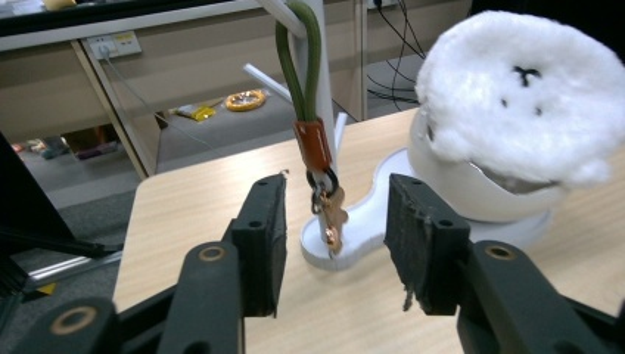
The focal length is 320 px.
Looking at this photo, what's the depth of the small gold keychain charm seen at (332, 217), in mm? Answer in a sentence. The small gold keychain charm seen at (332, 217) lies at roughly 236 mm from the camera.
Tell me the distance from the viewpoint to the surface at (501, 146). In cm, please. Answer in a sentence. The z-distance from the camera to the surface at (501, 146) is 22.7 cm.
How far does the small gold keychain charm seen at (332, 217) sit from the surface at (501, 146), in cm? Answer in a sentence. The distance of the surface at (501, 146) from the small gold keychain charm seen at (332, 217) is about 13.1 cm.
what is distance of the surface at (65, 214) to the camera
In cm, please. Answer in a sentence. Looking through the camera, the surface at (65, 214) is about 143.0 cm away.
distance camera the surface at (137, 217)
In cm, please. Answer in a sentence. From the lens, the surface at (137, 217) is about 36.2 cm away.
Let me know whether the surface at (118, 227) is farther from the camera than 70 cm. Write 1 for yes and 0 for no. 1
